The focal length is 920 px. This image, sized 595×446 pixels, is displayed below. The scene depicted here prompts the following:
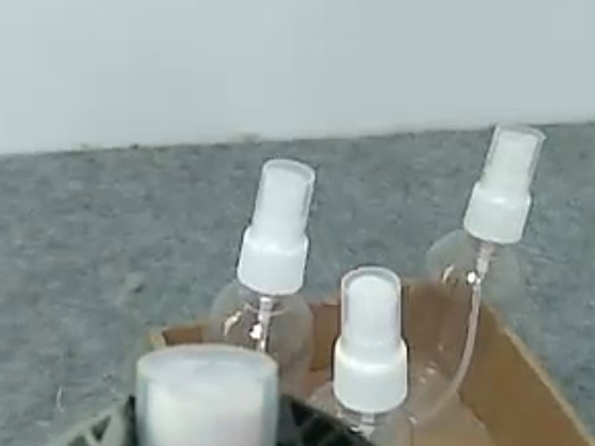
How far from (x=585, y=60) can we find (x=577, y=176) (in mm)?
94

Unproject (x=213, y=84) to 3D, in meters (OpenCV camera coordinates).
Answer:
(-0.047, -0.077, 0.520)

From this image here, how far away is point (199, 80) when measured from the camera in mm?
516

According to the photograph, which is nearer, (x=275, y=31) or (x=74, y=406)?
(x=74, y=406)

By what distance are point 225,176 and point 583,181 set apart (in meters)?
0.201

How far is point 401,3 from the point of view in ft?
1.711

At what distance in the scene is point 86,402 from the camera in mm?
369

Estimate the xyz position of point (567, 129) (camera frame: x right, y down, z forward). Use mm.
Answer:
(159, -55, 558)

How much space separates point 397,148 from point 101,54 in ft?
0.591

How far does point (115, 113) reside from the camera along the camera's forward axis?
0.512 m

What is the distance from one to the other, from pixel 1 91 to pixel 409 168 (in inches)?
9.01

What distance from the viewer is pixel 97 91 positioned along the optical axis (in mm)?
500

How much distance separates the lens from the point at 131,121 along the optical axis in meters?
0.517

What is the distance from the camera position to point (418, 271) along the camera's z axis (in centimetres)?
46.1

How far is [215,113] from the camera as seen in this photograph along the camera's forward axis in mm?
530

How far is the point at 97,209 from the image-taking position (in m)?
0.451

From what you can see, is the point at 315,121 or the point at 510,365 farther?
the point at 315,121

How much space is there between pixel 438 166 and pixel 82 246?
0.216 metres

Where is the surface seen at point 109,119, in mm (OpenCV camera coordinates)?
(-105, -57, 513)

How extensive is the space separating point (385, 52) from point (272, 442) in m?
0.438
